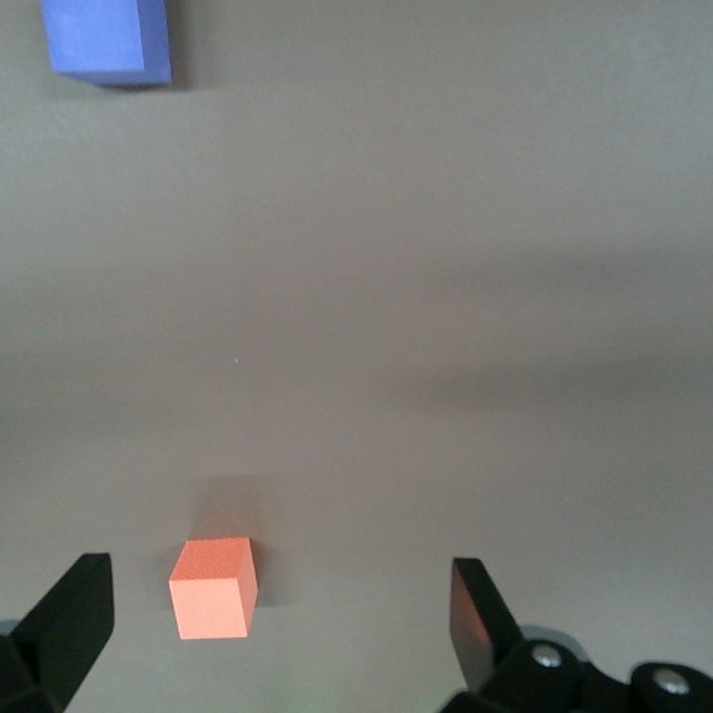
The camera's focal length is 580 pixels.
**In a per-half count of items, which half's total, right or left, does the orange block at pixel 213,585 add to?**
left

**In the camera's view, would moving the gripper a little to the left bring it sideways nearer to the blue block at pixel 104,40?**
yes

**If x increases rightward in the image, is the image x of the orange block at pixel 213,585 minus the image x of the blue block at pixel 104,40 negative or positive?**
positive

